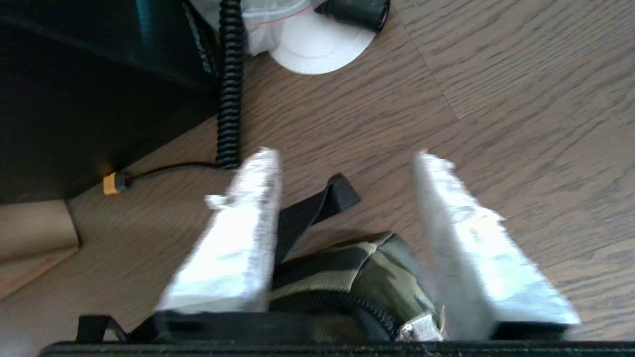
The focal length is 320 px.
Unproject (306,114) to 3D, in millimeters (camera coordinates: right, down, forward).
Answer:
(-11, -64, 311)

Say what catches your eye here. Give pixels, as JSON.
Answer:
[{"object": "silver zip slider", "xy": [421, 330]}, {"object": "bag", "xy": [376, 273]}, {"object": "coiled cable", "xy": [229, 84]}]

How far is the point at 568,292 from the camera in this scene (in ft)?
0.791

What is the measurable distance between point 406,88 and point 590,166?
0.150m

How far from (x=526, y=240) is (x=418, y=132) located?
0.120 metres

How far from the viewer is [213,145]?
1.108ft

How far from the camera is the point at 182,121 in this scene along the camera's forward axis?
1.029 ft

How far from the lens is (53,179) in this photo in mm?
318

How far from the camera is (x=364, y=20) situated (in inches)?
10.84

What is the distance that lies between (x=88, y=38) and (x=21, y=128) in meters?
0.090

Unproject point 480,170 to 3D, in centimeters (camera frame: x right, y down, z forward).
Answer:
(13.3, -0.9, 26.1)

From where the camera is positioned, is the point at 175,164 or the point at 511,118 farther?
the point at 175,164

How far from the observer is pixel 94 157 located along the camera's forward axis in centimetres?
30.6

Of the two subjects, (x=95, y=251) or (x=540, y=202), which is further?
(x=95, y=251)

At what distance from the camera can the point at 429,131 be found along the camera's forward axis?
275 mm

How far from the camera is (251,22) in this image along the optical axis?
0.288 m

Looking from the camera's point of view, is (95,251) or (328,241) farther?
(95,251)

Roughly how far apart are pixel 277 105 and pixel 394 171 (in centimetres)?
13.1
